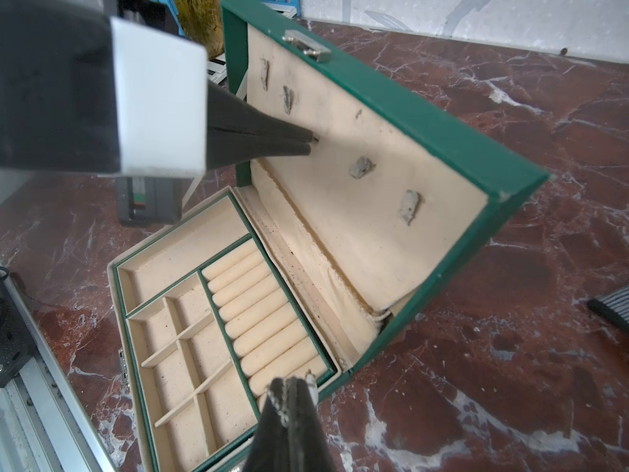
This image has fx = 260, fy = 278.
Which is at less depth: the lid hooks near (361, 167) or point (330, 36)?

the lid hooks near (361, 167)

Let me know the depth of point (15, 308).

approximately 13.2 inches

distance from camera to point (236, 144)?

approximately 5.4 inches

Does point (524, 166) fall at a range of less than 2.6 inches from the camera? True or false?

false

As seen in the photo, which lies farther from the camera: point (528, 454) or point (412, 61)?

point (412, 61)

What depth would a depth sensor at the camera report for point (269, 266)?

approximately 10.2 inches

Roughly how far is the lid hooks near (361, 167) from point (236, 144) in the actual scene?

approximately 2.8 inches

